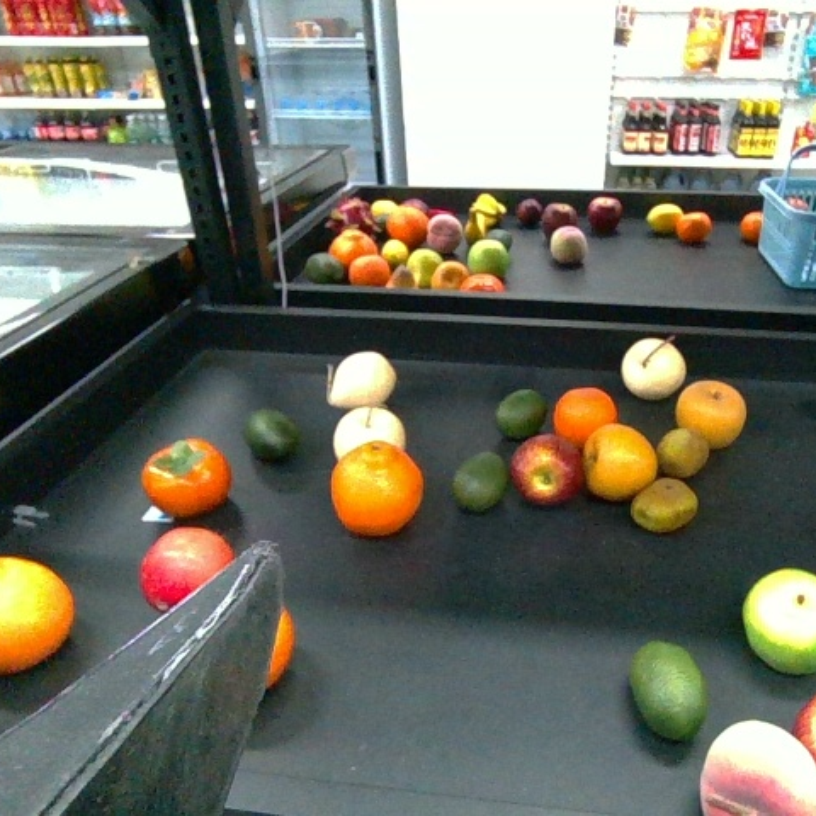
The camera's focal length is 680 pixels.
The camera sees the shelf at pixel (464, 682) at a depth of 58.0 cm.
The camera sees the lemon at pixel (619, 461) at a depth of 75.3 cm.
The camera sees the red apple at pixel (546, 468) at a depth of 75.8 cm.
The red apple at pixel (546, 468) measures 8.1 cm across.
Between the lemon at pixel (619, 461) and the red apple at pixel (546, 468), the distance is 8.1 cm.
